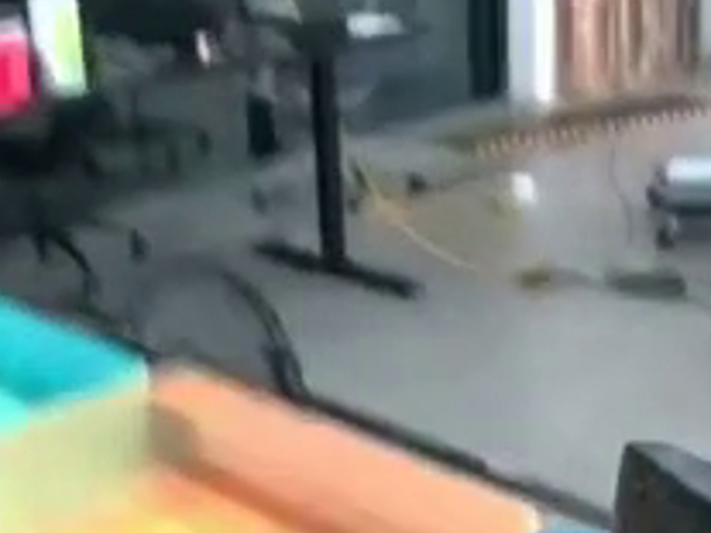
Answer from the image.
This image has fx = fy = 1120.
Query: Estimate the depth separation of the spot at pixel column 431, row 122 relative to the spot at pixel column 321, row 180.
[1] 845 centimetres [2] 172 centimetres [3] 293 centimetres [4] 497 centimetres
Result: [2] 172 centimetres
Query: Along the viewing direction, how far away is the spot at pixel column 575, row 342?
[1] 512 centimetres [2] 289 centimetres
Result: [2] 289 centimetres
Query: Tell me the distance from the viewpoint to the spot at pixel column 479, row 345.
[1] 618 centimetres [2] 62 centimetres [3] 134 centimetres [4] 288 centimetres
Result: [4] 288 centimetres
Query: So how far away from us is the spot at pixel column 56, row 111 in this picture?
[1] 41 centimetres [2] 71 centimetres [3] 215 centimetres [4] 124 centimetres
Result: [3] 215 centimetres
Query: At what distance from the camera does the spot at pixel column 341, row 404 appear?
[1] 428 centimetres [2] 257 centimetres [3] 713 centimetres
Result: [2] 257 centimetres
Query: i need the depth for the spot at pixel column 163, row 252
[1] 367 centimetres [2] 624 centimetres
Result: [1] 367 centimetres
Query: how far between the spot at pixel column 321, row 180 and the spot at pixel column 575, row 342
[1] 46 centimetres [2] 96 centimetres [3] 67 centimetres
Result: [2] 96 centimetres
